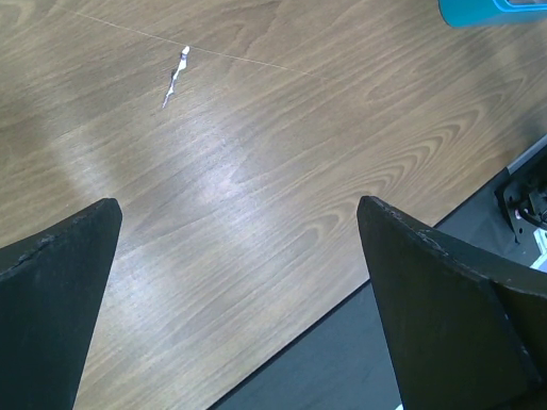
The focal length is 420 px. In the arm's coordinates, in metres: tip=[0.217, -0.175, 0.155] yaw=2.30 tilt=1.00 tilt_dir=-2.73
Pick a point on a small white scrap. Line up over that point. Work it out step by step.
Small white scrap: pixel (185, 52)
Where the gripper would land: (146, 193)
Gap right in the picture: about 0.026 m
Gap up in the picture: about 0.099 m
Picture right, in the arm's axes = (cos(yaw), sin(yaw)) = (cos(2.30), sin(2.30)) = (-0.666, 0.746)
Picture up, in the arm's axes = (-sin(yaw), cos(yaw)) = (-0.746, -0.666)
Move = gap right * picture right + gap up * picture up = 0.026 * (-0.666, 0.746) + 0.099 * (-0.746, -0.666) = (-0.091, -0.047) m
New position = tip + move = (0.217, -0.175) + (-0.091, -0.047) = (0.126, -0.222) m
Distance to move = sqrt((-0.091)^2 + (-0.047)^2) = 0.102 m
Lined up to begin with (within 0.02 m)? 0.102 >= 0.02, so no
